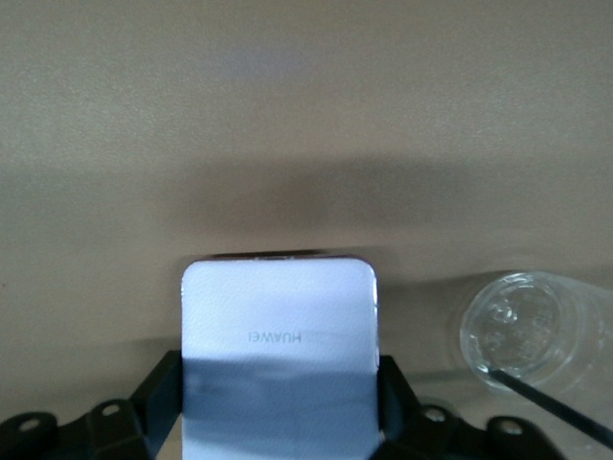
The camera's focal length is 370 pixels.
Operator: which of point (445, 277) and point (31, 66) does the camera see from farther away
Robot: point (445, 277)
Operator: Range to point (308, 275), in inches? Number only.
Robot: 5.5
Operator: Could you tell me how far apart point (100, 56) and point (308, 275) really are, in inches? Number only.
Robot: 4.4
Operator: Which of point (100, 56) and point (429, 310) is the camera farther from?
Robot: point (429, 310)
